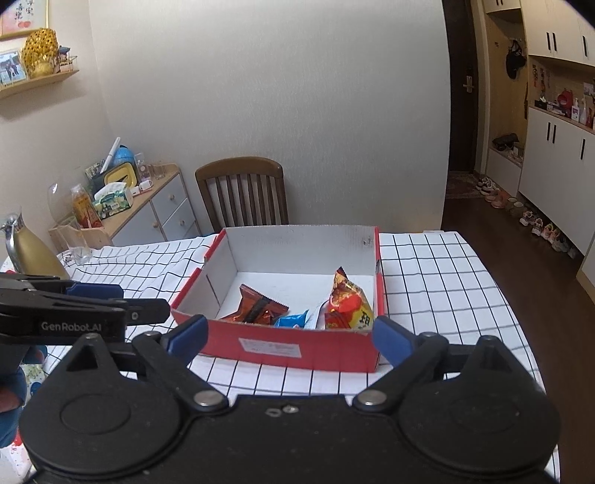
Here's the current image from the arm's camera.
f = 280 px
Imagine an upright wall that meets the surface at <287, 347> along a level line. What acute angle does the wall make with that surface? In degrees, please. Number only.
2

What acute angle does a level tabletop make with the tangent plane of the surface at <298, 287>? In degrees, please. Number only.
1

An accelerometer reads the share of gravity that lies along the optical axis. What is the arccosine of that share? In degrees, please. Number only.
55

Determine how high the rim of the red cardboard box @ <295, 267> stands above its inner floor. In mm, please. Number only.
101

